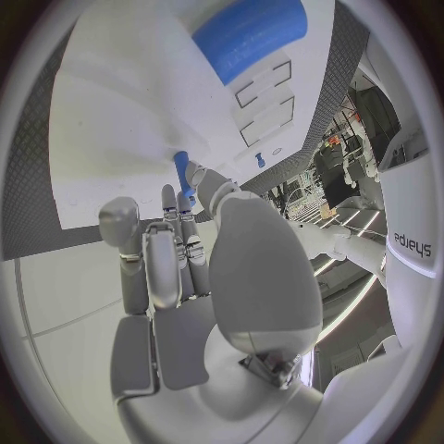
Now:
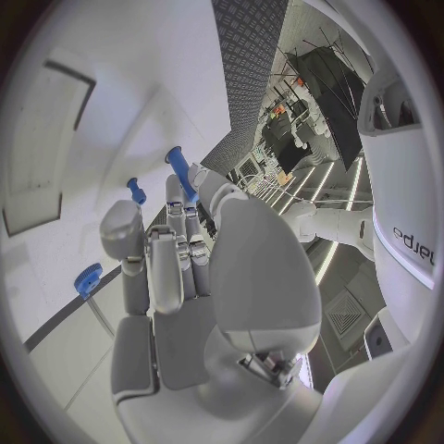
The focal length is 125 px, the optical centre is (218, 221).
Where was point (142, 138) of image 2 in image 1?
[274, 121]
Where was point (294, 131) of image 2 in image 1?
[345, 166]
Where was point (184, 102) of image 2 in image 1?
[295, 113]
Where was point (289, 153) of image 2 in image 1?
[337, 187]
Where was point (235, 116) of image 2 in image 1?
[309, 132]
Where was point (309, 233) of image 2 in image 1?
[341, 252]
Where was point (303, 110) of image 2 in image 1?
[357, 147]
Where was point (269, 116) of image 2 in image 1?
[323, 143]
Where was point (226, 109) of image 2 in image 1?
[307, 126]
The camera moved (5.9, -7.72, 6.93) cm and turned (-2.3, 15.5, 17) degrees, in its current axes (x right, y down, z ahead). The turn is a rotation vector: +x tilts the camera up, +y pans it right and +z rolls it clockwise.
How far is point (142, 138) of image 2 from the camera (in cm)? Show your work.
Same point in image 1: (274, 121)
Lens distortion: too large to triangulate
Depth by eye ≈ 7.6 cm
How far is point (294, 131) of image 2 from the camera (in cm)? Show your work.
Same point in image 1: (345, 166)
Lens distortion: too large to triangulate
Depth by eye ≈ 173.4 cm
